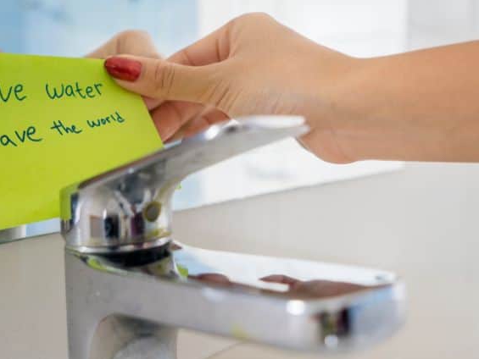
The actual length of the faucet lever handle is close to 4in.
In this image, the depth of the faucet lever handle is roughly 13in.
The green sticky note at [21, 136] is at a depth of 15in.
